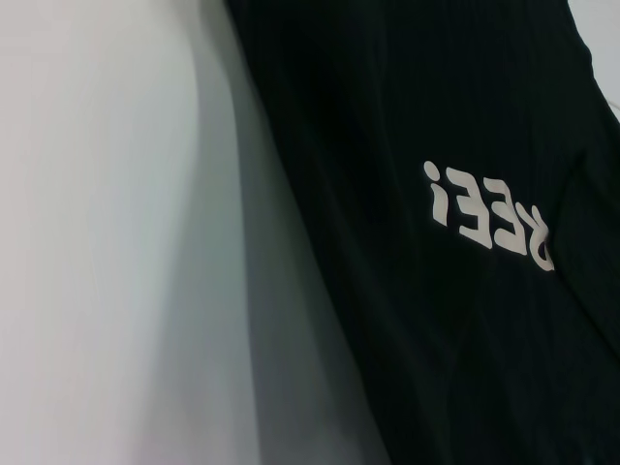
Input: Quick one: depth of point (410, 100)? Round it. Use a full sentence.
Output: Along the camera's viewing axis, point (410, 100) is 0.37 m out.
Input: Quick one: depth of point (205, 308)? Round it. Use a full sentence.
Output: Along the camera's viewing axis, point (205, 308) is 0.22 m out.
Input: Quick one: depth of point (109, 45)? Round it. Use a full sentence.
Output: Along the camera's viewing axis, point (109, 45) is 0.23 m out.
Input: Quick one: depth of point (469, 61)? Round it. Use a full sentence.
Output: Along the camera's viewing axis, point (469, 61) is 0.44 m out.
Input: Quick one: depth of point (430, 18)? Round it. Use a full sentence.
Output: Along the camera's viewing axis, point (430, 18) is 0.42 m out.
